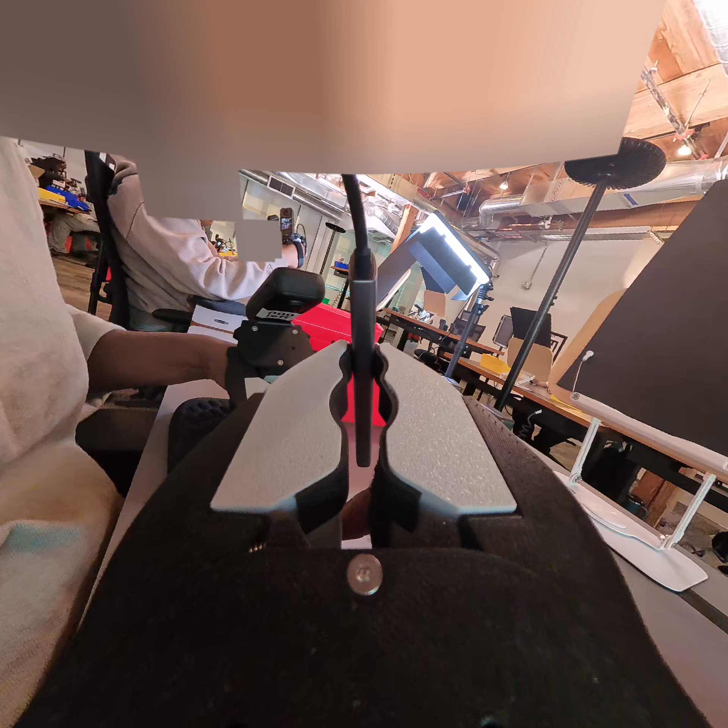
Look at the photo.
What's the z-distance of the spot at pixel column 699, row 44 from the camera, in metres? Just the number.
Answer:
2.257
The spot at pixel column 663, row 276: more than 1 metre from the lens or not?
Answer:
no
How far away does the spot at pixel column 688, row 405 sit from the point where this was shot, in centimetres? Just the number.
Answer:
41.0
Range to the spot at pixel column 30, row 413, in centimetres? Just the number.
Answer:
19.8
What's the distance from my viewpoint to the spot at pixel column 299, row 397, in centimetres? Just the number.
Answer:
9.4
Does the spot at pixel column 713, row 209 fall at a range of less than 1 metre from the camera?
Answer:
yes
